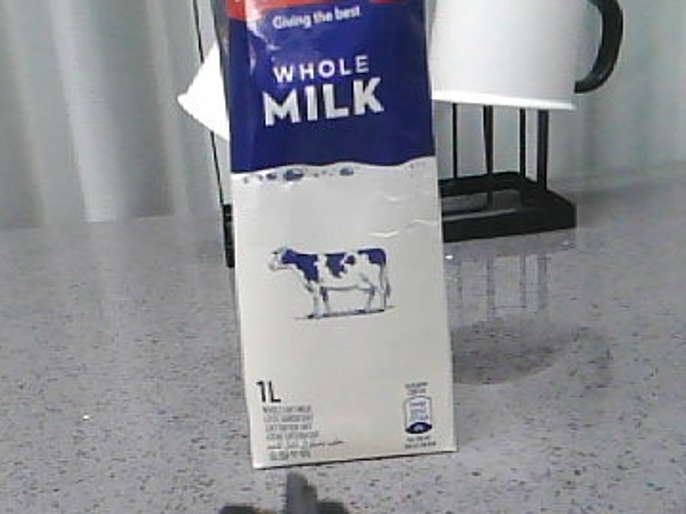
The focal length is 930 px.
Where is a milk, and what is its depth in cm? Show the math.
Pixel: (335, 220)
Endpoints: (233, 201), (437, 186)
Apparent span = √((437 − 233)² + (201 − 186)²) = 205 px
Actual span ≈ 6.5 cm
Distance from the camera = focal length × actual span ÷ apparent span = 930 × 6.5 ÷ 205 = 29.5 cm
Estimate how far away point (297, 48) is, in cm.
28.1
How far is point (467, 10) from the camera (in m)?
0.535
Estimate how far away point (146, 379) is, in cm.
43.8
